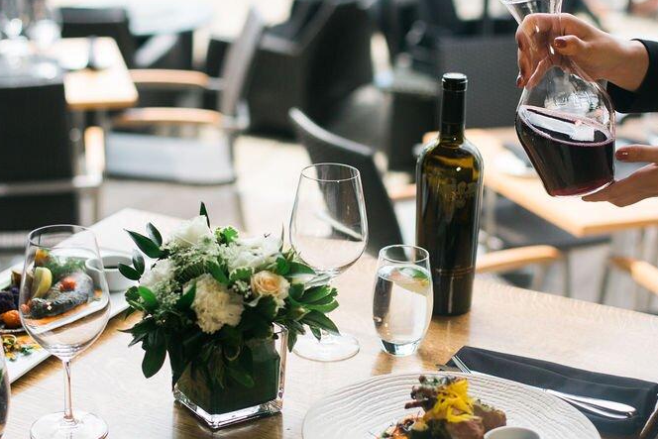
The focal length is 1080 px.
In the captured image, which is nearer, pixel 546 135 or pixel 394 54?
pixel 546 135

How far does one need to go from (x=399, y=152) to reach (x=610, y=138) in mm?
3528

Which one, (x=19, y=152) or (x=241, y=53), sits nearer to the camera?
(x=19, y=152)

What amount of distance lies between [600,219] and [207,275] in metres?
1.54

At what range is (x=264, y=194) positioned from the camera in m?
4.84

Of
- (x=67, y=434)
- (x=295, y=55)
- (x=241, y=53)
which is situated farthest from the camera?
(x=295, y=55)

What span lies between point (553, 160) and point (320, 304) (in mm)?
341

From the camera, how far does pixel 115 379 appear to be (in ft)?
4.62

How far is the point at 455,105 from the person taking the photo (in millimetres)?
1485

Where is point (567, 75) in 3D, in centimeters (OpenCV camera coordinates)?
(30, -18, 136)

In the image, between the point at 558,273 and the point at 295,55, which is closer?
the point at 558,273

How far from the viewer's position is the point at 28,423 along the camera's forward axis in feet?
4.22

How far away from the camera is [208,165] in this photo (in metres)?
3.86

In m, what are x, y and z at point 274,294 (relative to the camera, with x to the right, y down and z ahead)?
(-0.06, 0.09, 1.22)

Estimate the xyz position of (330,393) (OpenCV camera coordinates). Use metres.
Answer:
(0.00, 0.22, 1.33)

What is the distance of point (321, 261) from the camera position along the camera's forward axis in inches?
56.7

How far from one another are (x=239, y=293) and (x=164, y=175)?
8.46 feet

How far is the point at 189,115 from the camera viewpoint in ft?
12.8

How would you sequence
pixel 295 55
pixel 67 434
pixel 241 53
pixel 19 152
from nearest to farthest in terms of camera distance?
pixel 67 434 < pixel 19 152 < pixel 241 53 < pixel 295 55

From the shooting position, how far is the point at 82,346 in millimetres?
1229

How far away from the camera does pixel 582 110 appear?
1.35 m

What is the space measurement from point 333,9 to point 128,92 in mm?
1836

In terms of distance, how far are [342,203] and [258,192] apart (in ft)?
11.3
